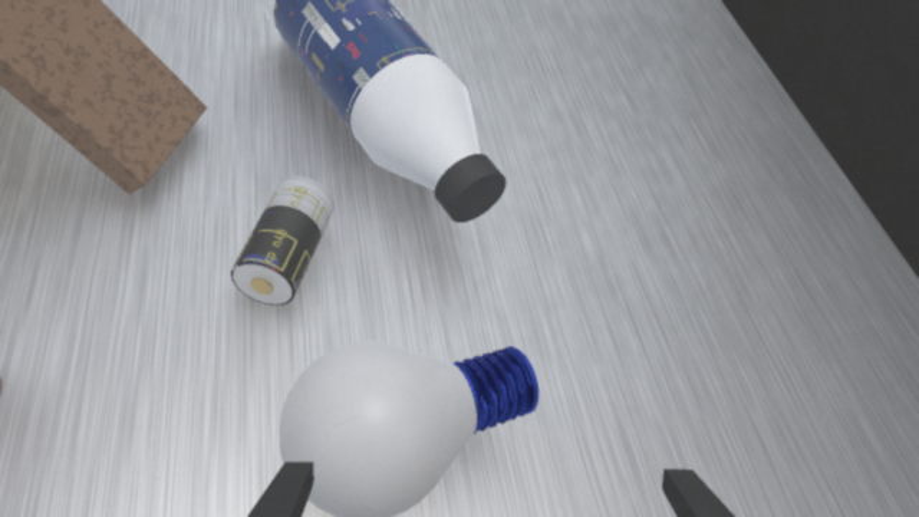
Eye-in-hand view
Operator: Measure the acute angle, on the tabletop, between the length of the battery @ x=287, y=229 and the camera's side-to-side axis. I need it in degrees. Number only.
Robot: 79
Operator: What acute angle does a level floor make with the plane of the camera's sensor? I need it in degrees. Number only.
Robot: 41
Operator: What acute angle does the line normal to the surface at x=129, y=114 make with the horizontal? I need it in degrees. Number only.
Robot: 49
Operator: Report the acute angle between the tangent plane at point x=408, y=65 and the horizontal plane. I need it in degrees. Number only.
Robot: 11
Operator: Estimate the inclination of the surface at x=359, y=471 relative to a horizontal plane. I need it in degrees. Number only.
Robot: 51
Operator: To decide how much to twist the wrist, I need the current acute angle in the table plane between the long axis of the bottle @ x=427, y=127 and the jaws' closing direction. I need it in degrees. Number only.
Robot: 56
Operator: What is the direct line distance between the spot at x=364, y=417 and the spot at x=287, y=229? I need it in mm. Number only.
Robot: 100
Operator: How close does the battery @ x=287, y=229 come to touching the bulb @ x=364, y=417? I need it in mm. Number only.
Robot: 40
